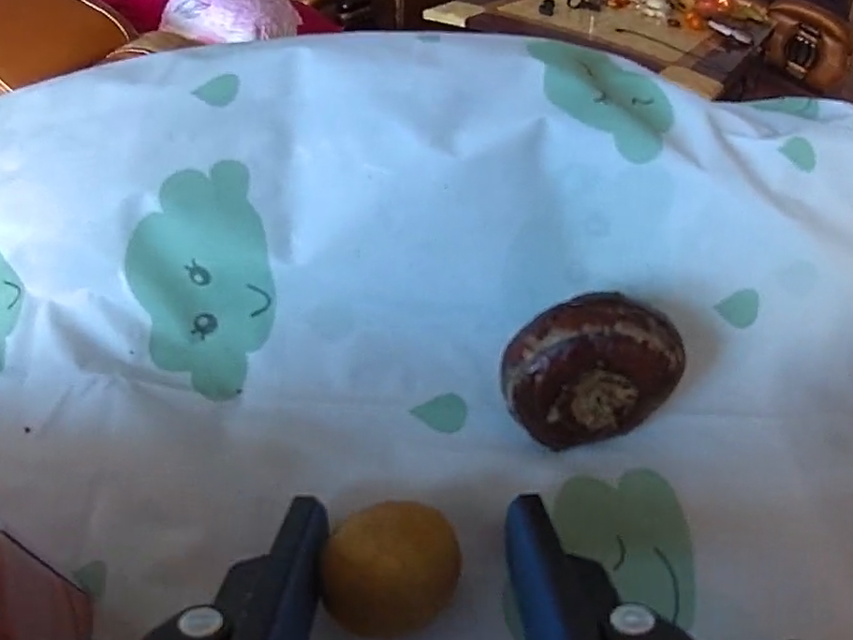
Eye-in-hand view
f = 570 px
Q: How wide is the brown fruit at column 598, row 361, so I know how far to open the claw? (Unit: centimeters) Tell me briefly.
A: It's about 4.0 centimetres across.
